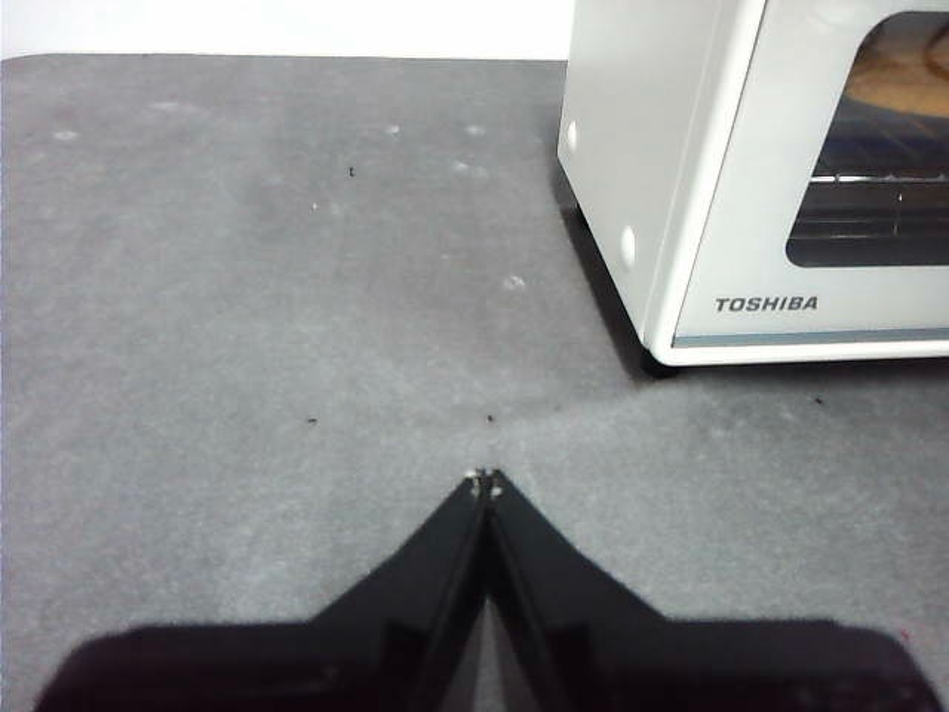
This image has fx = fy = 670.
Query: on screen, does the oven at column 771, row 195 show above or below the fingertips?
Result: above
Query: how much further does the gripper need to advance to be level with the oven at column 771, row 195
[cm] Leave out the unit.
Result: 12.4
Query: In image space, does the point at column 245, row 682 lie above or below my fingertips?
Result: below
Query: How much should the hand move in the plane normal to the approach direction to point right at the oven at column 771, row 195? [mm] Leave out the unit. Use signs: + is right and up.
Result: 94, 43
